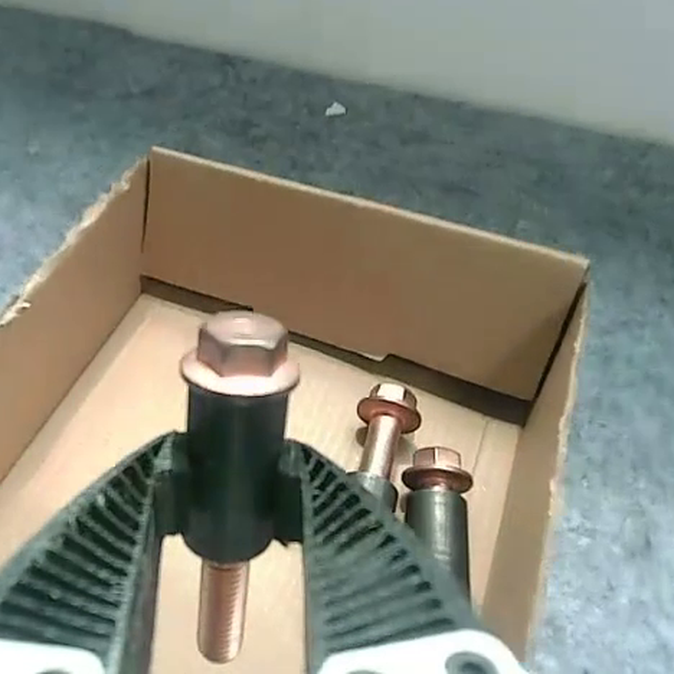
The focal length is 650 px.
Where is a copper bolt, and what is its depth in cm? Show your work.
Position in the image: (389, 411)
Endpoints: (388, 383), (388, 478)
Apparent span = 478 - 383 = 95 px
Actual span ~ 3.0 cm
Distance = focal length * actual span / apparent span = 650 * 3.0 / 95 = 20.5 cm
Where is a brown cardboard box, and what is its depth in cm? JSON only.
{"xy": [475, 314], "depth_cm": 20.7}
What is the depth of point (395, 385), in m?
0.21
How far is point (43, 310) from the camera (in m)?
0.20
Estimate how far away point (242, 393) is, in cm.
10.3
